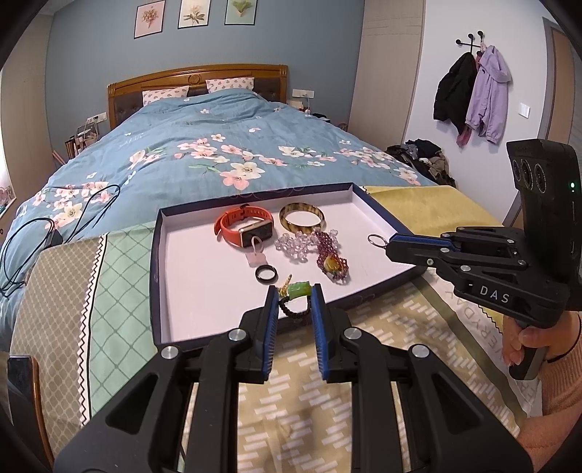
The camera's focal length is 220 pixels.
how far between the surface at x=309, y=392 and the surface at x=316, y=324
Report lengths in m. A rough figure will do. ~0.10 m
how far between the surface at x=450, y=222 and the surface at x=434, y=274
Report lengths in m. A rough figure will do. ~0.18 m
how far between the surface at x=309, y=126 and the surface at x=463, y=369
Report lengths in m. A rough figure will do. ~1.28 m
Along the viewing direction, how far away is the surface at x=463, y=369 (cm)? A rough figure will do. ~14 cm
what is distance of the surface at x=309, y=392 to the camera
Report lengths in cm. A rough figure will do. ~14 cm
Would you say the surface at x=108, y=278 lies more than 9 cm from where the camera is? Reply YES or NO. YES
